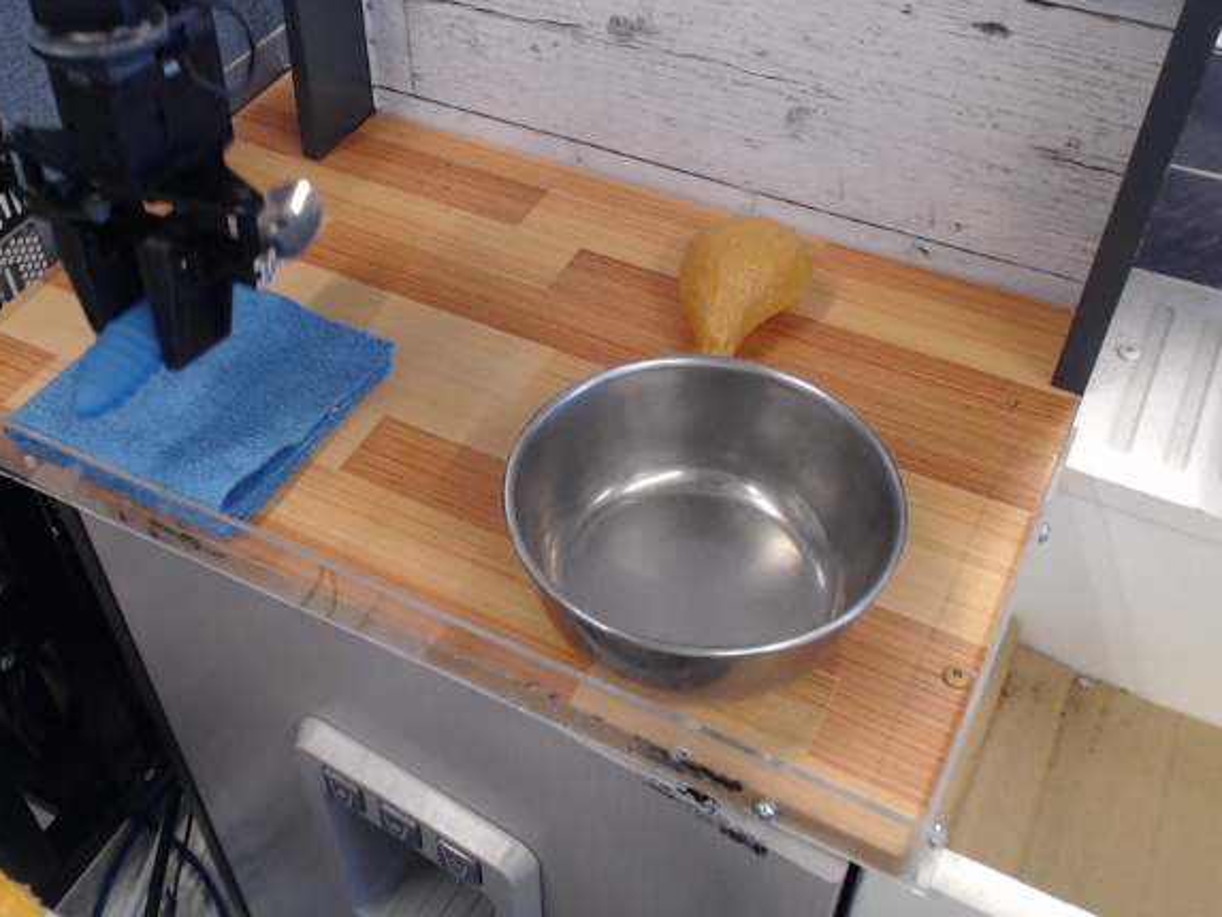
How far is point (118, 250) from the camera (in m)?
0.440
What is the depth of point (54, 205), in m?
0.415
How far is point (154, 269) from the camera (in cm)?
40.4
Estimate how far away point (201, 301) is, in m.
0.428
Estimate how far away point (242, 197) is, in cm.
38.9
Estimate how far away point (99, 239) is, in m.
0.425
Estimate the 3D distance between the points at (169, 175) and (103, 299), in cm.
6.0
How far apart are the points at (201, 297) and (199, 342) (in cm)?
1.6
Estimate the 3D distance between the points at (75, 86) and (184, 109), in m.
0.033
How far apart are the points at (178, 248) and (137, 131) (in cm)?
3.6
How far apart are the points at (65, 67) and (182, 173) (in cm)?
4.5
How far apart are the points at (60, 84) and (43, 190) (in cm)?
5.6
